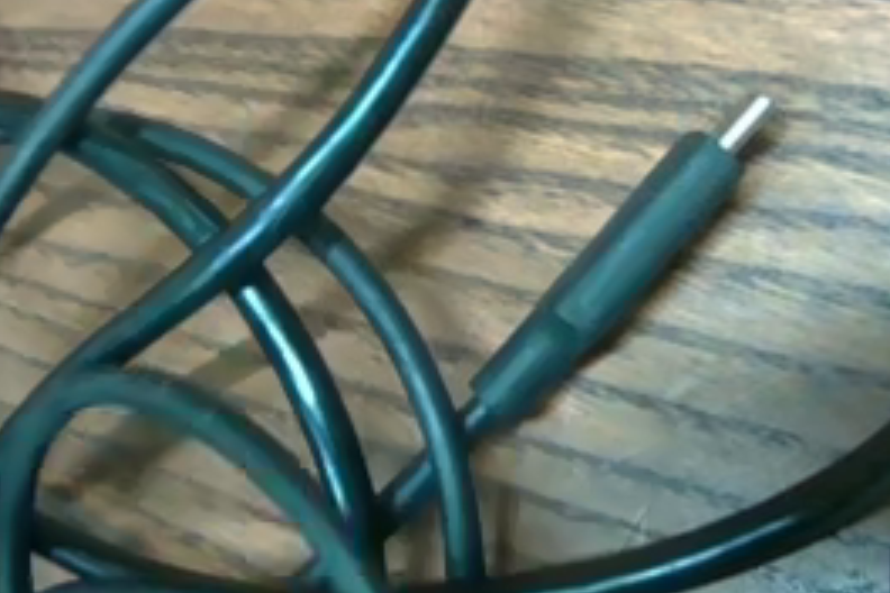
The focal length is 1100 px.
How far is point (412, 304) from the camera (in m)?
0.128
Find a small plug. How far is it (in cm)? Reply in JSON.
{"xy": [584, 308], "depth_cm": 11.0}
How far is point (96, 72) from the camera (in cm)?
12.1
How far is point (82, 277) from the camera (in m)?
0.152
